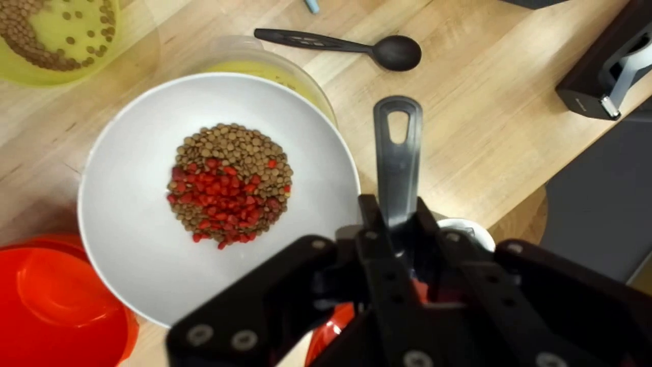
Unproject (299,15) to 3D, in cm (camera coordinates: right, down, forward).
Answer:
(-2.5, -15.8, 35.1)

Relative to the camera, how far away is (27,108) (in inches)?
12.56

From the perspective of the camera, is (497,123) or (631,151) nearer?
(497,123)

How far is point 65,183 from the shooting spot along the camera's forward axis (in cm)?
33.7

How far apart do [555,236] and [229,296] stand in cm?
121.8

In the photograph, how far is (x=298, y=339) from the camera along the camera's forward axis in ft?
0.37

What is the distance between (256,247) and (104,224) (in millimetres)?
111

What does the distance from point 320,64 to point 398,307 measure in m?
0.32

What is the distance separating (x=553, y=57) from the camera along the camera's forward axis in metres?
0.42

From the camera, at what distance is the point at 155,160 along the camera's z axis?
25.0 centimetres

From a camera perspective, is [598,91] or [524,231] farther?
[524,231]

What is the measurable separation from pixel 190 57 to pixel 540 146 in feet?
1.31

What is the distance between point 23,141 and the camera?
0.32 m

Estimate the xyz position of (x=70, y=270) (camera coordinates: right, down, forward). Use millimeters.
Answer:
(-241, 82, 352)

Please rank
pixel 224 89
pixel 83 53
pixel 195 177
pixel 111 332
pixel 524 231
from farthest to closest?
pixel 524 231
pixel 111 332
pixel 83 53
pixel 195 177
pixel 224 89

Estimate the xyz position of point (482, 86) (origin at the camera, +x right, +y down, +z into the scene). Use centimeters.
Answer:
(17.1, -10.7, 41.1)

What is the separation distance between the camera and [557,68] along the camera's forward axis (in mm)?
429

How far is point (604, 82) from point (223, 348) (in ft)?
1.51

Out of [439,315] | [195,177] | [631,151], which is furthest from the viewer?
[631,151]

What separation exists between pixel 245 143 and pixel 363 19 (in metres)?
0.19

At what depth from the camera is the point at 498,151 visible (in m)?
0.43

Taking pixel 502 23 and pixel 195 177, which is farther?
pixel 502 23

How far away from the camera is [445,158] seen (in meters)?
0.42
